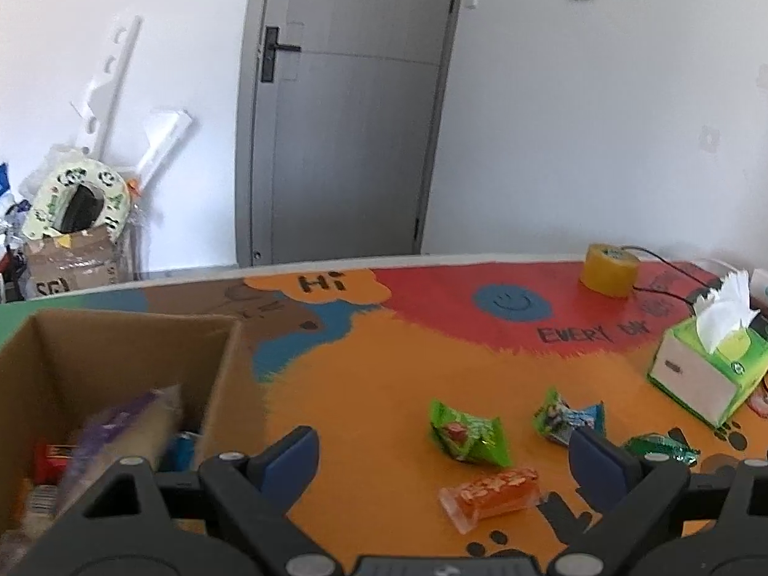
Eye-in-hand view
### If the goal is to get the cardboard box at (111,344) nearer the photo's vertical midline, should I tap its right or left side?
Left

### To centre the purple-and-tan bag at (123,437) in the frame, would a left or right pan of the camera help?
Left

